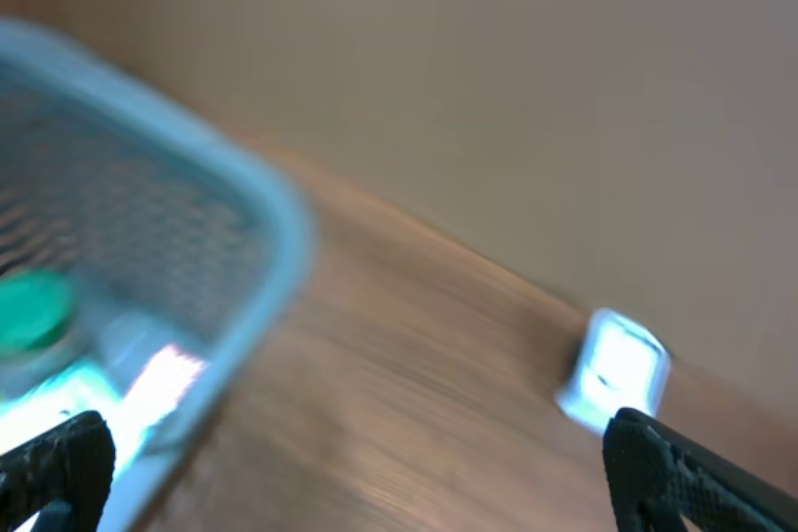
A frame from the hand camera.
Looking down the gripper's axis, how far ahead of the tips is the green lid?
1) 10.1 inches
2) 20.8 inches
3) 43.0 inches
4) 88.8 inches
1)
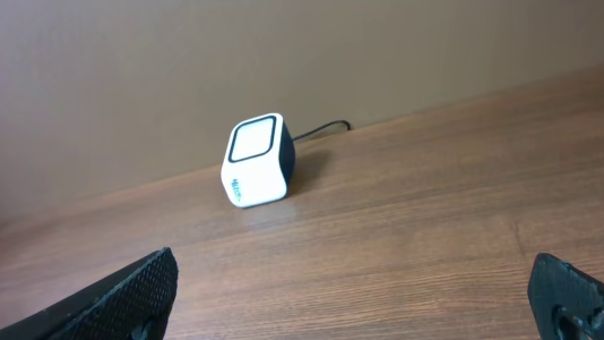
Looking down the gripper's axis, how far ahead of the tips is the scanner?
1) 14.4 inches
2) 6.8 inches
1)
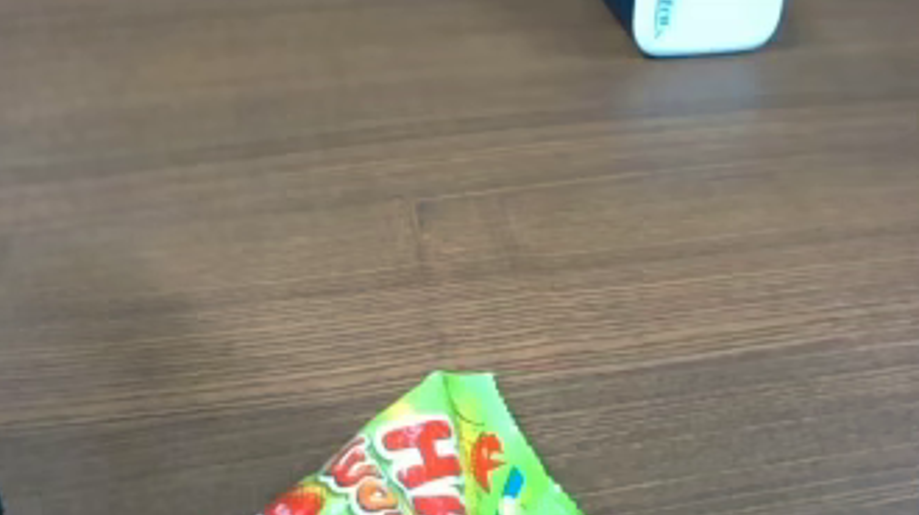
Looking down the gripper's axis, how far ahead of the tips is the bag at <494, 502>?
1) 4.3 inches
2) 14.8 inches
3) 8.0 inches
1)
